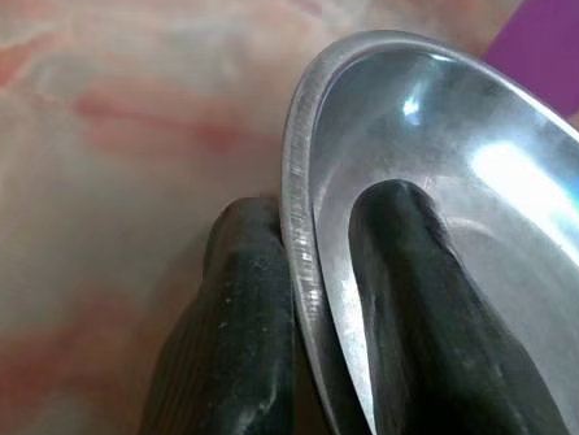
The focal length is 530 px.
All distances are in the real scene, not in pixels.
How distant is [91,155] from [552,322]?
0.156 metres

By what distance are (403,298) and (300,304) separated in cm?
1.7

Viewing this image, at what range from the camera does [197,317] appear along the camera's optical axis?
0.067m

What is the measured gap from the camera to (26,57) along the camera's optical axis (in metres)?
0.140

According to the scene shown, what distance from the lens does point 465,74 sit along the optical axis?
17.6 centimetres

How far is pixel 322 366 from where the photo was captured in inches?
2.89

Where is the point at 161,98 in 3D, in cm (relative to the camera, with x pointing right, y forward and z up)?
(-3.8, 15.5, 3.5)

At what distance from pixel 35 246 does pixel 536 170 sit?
17.6 centimetres

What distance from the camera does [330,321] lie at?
0.260 feet

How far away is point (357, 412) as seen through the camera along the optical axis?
0.234 ft

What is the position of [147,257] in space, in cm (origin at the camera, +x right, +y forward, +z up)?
(-3.3, 12.3, -0.9)

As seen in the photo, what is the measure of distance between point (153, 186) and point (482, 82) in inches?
4.61

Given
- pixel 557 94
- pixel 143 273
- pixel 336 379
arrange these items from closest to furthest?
1. pixel 336 379
2. pixel 143 273
3. pixel 557 94

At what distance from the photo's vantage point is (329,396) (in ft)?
0.233

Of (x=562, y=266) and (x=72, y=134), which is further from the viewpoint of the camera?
(x=562, y=266)

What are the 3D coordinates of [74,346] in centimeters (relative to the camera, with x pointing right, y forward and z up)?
(-4.3, 10.5, -2.6)

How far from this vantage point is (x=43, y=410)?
0.096 meters

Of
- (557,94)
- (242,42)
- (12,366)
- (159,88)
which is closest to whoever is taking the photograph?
(12,366)

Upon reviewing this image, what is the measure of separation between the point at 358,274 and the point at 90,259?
0.202ft

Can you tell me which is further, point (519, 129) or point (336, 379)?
point (519, 129)

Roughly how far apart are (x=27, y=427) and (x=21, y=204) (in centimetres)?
4.8

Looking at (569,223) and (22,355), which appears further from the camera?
(569,223)

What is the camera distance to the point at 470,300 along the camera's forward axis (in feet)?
0.219
